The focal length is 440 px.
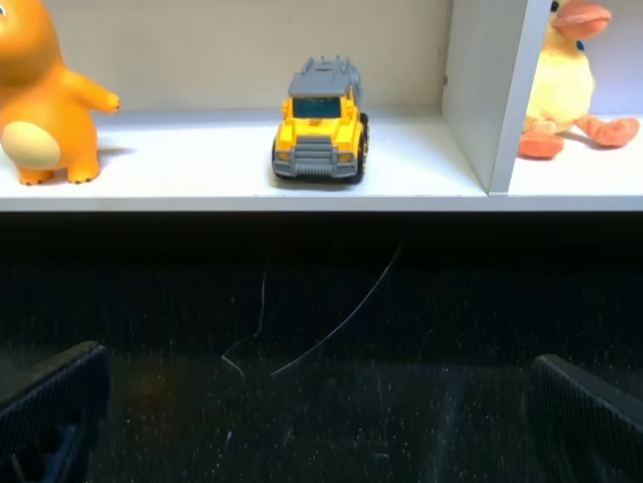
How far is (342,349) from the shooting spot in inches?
11.94

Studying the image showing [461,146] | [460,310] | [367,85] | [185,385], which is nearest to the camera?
[185,385]

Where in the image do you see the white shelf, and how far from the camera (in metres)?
(197,175), 0.330 metres

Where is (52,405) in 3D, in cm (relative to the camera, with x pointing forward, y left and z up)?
(7.4, 4.8, -2.9)

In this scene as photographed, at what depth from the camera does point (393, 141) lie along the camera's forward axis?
377 millimetres

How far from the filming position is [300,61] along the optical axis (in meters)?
0.43

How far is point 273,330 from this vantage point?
0.32 metres

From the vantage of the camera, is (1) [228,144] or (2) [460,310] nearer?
(2) [460,310]

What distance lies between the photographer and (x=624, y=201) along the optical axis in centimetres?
28.8

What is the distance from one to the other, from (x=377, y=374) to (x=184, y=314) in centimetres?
15.5

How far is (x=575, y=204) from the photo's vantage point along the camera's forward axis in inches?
11.48

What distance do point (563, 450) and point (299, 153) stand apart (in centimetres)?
22.8

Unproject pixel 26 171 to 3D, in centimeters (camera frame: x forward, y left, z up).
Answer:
(31.7, 22.6, 5.4)

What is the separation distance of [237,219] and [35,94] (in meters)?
0.21

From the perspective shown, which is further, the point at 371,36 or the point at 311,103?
the point at 371,36

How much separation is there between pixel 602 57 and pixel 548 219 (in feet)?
0.50

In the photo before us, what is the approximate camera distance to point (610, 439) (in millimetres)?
74

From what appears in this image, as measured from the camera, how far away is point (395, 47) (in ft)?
1.38
